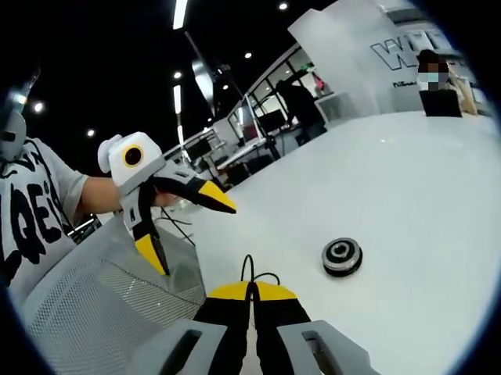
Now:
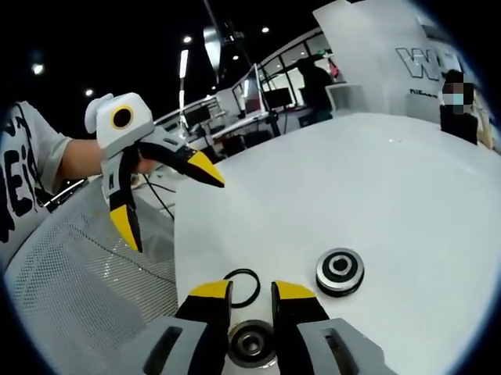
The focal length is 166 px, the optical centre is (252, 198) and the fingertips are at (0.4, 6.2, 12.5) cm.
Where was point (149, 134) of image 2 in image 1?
[161, 169]
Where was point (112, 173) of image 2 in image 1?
[132, 207]
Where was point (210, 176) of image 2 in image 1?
[221, 204]
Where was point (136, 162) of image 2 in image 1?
[153, 195]
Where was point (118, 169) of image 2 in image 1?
[137, 203]
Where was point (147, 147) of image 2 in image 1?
[161, 181]
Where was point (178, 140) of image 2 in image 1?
[188, 172]
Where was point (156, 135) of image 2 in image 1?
[168, 169]
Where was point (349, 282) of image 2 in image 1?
[350, 261]
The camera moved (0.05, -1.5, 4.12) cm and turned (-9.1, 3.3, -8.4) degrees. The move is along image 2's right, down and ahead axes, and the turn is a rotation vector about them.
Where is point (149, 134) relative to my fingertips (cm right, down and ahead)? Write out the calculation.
Same point in image 1: (161, 169)
Lens distortion: too large to triangulate
Depth ≈ 17.6 cm
Right of the camera ≈ -13.5 cm
Down from the camera ≈ -8.4 cm
Offset = (right, down, depth) − fingertips = (-13.5, -8.4, 17.6) − (0.4, 6.2, 12.5) = (-13.9, -14.6, 5.1) cm
Between the fingers? no
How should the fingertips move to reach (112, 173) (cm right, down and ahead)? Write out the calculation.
Same point in image 1: (132, 207)
Lens distortion: too large to triangulate
Depth ≈ 13.8 cm
Right of the camera ≈ -16.0 cm
Down from the camera ≈ -2.9 cm
Offset = (right, down, depth) − fingertips = (-16.0, -2.9, 13.8) − (0.4, 6.2, 12.5) = (-16.4, -9.1, 1.3) cm
Between the fingers? no
